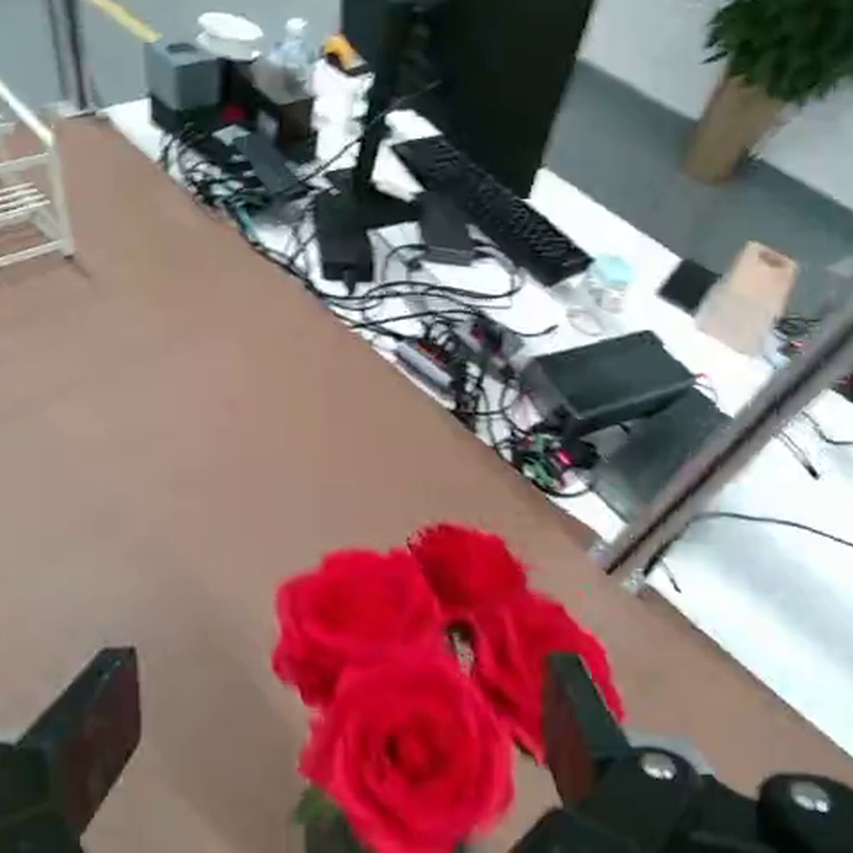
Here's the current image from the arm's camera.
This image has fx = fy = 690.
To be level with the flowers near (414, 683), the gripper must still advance 0.155 m.
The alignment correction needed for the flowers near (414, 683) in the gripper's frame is 0.021 m right and 0.085 m down.
